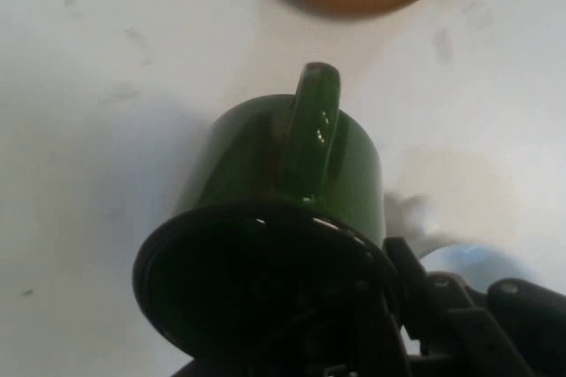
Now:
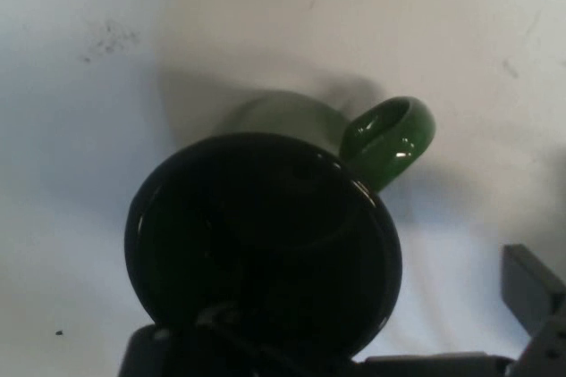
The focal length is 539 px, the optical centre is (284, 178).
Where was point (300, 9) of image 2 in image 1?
[245, 80]
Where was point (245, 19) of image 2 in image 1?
[214, 81]
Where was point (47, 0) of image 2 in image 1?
[103, 56]
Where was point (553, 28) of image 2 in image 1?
[378, 108]
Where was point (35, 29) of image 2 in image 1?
[90, 71]
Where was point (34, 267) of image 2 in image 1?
[39, 229]
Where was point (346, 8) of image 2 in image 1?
[270, 83]
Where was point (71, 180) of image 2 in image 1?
[84, 167]
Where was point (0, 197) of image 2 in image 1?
[32, 174]
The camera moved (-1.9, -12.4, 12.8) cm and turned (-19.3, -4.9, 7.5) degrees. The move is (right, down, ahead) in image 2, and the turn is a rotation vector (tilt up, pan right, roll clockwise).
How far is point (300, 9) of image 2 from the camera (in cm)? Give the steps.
Match in image 1: (245, 80)
Lens distortion: small
With the camera's turn undone = (245, 80) rotated by (19.3, 4.9, -7.5) degrees = (262, -123)
Parallax in y = -123 − 9 = -132 px
Pixels from centre = -123 − 178 = -301 px
Depth = (focal length × move down − pixels from centre × move ahead) / parallax = (539 × (-12.4) − (-301) × 12.8) / (-132) = (-6683.6 − (-3852.8)) / (-132) = -2830.8 / (-132) = 21.4 cm
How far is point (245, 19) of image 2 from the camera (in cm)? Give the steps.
Match in image 1: (214, 81)
Lens distortion: small
With the camera's turn undone = (214, 81) rotated by (19.3, 4.9, -7.5) degrees = (229, -116)
Parallax in y = -116 − 19 = -135 px
Pixels from centre = -116 − 178 = -294 px
Depth = (focal length × move down − pixels from centre × move ahead) / parallax = (539 × (-12.4) − (-294) × 12.8) / (-135) = (-6683.6 − (-3763.2)) / (-135) = -2920.4 / (-135) = 21.6 cm
